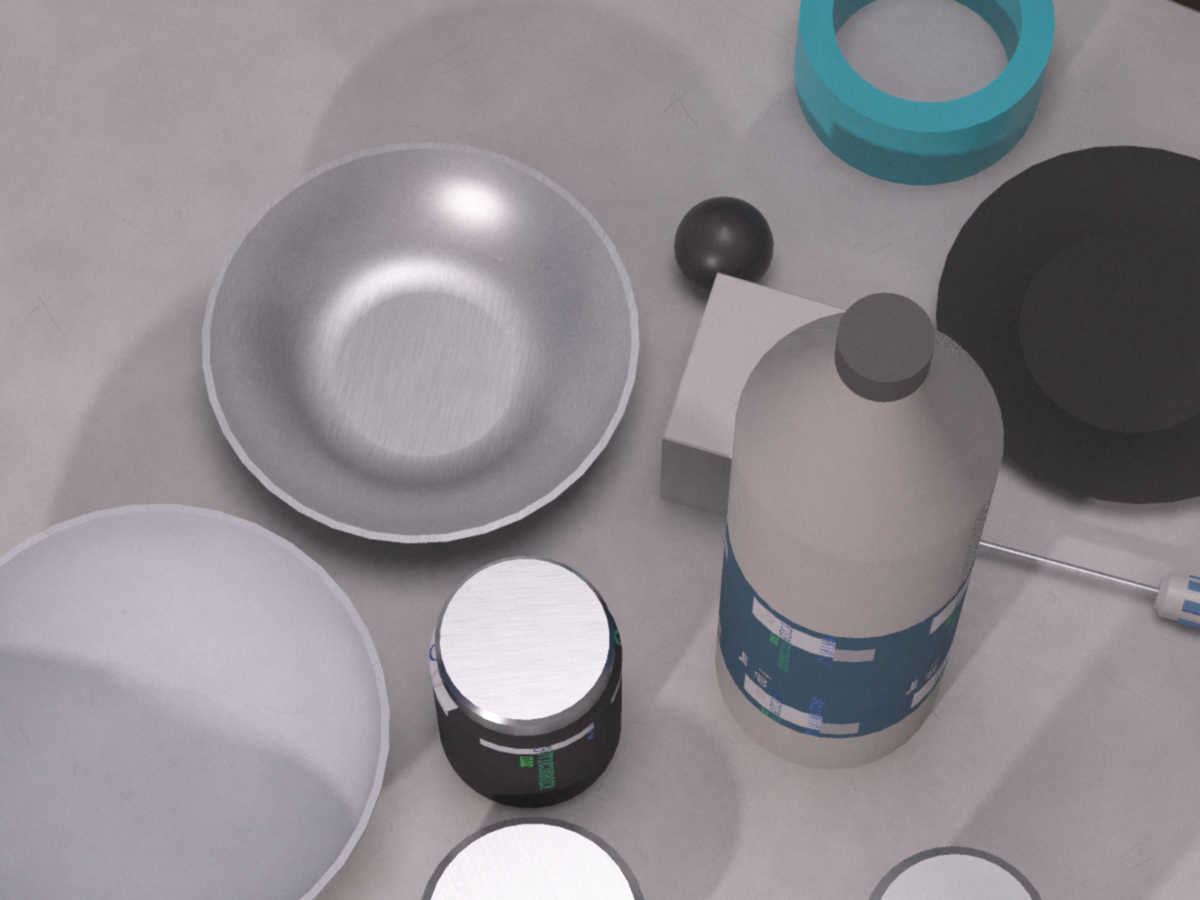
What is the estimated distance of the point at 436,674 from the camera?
51.34 inches

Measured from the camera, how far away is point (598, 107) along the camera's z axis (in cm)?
148.3

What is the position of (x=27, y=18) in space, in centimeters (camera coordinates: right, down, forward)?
(-23.8, -17.9, 150.0)

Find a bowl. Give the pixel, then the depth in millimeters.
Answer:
(420,342), 1440 millimeters

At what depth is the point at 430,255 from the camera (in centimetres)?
145.1

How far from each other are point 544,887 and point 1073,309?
0.325 meters

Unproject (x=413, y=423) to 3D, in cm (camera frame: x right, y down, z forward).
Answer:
(-7.4, -1.0, 142.7)

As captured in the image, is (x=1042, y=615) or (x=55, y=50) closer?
(x=1042, y=615)

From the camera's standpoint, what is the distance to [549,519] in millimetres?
1416

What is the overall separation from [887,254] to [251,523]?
29.0 centimetres

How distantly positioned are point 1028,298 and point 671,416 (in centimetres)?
17.4

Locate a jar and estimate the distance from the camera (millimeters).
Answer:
(527,682), 1284 millimeters

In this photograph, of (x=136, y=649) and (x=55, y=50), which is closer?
(x=136, y=649)

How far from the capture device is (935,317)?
1448 millimetres

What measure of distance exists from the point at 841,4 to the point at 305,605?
1.110 ft

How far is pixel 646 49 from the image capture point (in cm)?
149.3

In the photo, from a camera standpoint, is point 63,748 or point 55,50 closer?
point 63,748

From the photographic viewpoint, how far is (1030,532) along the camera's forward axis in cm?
141.4

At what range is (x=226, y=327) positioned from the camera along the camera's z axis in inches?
55.67
